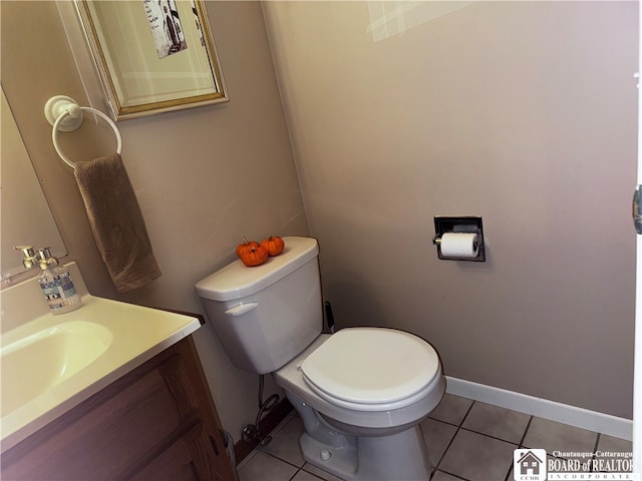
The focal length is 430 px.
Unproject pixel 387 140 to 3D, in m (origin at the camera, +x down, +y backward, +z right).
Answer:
(-0.36, -1.52, 0.24)

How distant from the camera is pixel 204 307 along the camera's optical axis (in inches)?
57.2

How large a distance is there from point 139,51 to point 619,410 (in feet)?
6.23

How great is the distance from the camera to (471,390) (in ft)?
5.66

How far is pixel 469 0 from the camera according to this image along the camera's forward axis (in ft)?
4.00

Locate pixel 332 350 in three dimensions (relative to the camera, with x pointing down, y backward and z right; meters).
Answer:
(0.37, -1.42, 0.04)

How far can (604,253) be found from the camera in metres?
1.25

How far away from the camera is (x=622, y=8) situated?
1.04m

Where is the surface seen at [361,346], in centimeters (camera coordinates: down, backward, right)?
(35, -142, 14)

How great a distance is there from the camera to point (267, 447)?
1700 mm

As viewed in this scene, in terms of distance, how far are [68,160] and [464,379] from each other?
1.59m

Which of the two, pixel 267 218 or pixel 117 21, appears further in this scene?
pixel 267 218

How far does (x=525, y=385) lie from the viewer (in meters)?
1.58

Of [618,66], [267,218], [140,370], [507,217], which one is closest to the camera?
[140,370]

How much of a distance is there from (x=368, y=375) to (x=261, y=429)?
2.27ft

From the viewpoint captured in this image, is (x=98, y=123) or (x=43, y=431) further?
(x=98, y=123)

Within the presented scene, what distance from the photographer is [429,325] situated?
1.72 metres

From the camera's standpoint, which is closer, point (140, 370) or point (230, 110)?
point (140, 370)

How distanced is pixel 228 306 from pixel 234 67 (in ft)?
2.77

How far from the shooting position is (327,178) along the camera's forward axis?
173 centimetres

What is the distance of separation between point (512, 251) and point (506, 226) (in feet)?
0.28

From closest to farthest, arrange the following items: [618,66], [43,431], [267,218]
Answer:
[43,431], [618,66], [267,218]

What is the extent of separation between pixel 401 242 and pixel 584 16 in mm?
878
